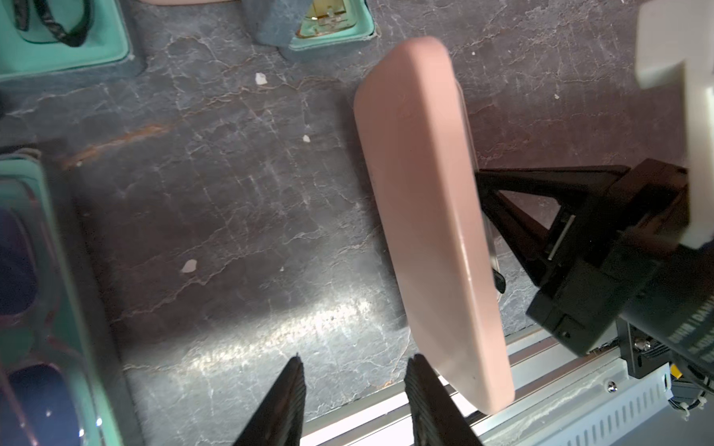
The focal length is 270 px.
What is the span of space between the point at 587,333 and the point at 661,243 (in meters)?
0.045

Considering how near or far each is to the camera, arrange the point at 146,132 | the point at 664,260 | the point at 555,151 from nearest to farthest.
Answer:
the point at 664,260
the point at 146,132
the point at 555,151

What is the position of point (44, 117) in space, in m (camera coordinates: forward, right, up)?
(0.137, -0.162, 0.051)

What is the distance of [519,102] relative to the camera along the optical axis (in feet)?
0.758

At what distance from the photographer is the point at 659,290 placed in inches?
4.38

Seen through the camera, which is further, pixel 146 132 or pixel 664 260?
pixel 146 132

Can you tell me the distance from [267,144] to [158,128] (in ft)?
0.194

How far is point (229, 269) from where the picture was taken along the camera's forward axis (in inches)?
6.48

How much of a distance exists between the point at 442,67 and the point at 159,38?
0.159 metres

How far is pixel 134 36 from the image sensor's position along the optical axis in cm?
13.9

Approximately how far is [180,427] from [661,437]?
46.0 centimetres

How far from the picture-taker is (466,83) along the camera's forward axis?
8.45 inches

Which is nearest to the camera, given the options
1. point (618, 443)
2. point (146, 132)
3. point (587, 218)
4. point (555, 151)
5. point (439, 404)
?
point (439, 404)

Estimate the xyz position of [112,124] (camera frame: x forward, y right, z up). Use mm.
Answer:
(145, -134, 51)

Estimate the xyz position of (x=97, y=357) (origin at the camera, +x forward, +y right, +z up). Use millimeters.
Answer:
(139, -134, -65)

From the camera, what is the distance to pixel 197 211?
15.9 centimetres

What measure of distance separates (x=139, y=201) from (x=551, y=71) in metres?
0.335

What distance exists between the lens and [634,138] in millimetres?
279

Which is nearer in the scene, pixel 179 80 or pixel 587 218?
pixel 587 218

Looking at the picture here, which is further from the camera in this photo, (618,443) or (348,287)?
(618,443)

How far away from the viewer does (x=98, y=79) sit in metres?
0.139

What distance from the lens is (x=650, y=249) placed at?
97mm

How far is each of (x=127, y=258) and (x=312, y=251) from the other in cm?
10.3
